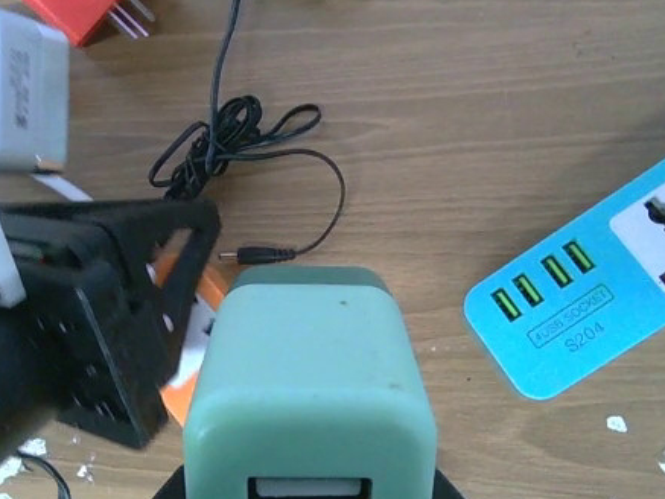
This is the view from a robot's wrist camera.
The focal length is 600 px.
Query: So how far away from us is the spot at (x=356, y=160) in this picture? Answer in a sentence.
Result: From where the picture was taken, the spot at (x=356, y=160) is about 280 mm away.
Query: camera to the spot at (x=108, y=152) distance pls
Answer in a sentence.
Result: In this image, the depth of the spot at (x=108, y=152) is roughly 309 mm.
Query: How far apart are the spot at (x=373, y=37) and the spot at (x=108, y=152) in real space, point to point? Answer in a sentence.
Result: The distance of the spot at (x=373, y=37) from the spot at (x=108, y=152) is about 146 mm.
